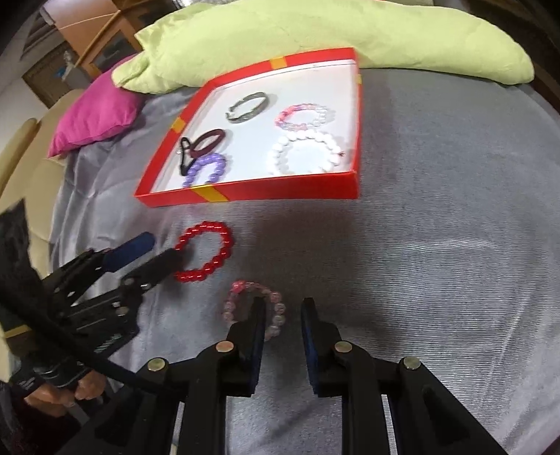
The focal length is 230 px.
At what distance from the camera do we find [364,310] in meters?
0.125

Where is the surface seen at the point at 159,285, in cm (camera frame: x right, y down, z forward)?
(-11.7, 5.4, 19.3)

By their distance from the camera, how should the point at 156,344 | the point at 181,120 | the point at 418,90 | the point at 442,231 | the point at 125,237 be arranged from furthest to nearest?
the point at 181,120
the point at 125,237
the point at 418,90
the point at 156,344
the point at 442,231

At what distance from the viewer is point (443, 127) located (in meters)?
0.170

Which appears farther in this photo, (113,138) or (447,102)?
(113,138)

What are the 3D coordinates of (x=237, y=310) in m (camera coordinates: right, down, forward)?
(-0.031, 0.060, 0.153)

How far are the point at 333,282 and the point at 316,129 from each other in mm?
150

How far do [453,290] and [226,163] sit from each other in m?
0.237

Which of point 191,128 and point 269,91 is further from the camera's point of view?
point 191,128

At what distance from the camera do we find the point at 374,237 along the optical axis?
145 mm

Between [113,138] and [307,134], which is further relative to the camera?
[113,138]

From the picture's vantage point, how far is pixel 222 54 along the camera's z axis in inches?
11.65

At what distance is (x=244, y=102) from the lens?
0.293 meters

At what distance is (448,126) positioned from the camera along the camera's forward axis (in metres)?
0.169

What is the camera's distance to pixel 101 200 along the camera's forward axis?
36.0 centimetres

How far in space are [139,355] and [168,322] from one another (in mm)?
62

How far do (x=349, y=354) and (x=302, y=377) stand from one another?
0.069 meters

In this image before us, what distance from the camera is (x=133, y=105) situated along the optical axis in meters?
0.434

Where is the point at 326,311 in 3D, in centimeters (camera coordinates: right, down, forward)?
(2.9, 5.2, 13.3)

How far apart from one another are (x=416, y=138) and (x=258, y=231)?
17.0cm

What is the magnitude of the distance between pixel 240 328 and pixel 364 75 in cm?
33.5

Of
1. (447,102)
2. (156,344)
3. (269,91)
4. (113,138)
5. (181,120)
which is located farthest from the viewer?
(113,138)

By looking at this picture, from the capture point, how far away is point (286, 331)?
5.33 inches
